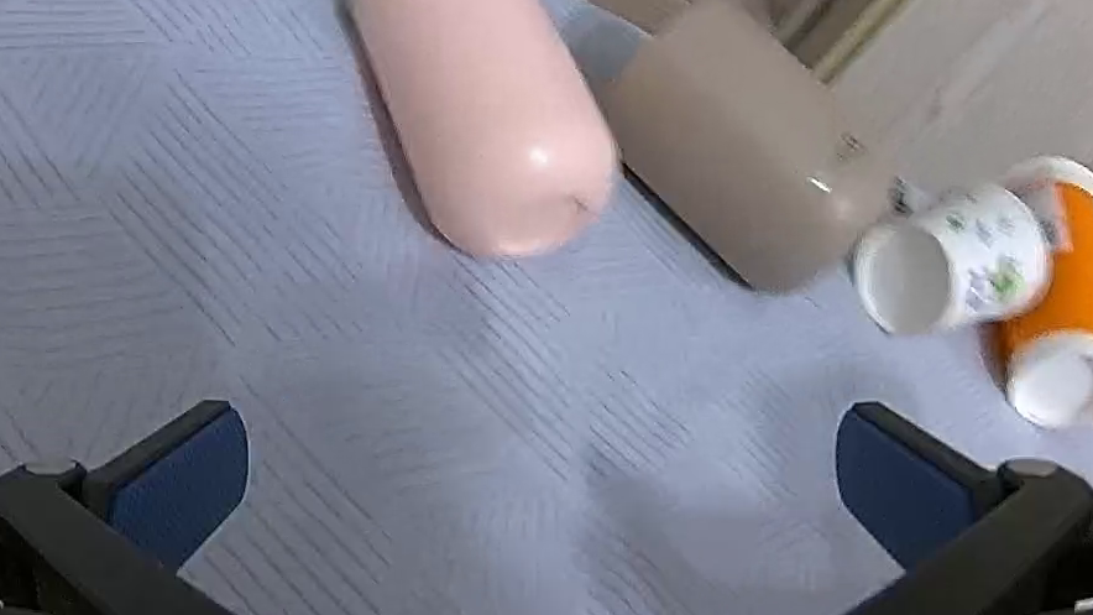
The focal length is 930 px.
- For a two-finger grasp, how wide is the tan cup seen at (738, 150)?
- 2.9 in.
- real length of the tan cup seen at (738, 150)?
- 4.3 in.
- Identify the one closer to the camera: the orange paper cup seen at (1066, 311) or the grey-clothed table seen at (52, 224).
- The grey-clothed table.
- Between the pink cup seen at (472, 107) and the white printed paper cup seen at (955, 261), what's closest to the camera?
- The pink cup.
